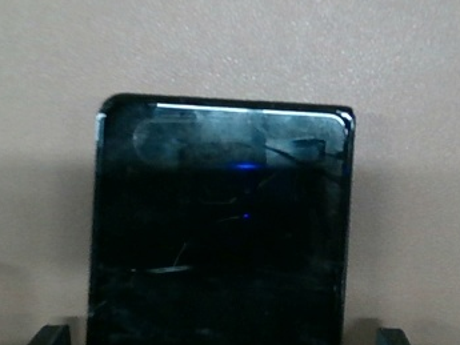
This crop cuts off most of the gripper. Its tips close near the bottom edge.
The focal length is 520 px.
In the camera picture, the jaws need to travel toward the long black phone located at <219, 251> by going up.
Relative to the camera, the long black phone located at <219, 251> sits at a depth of 14cm.
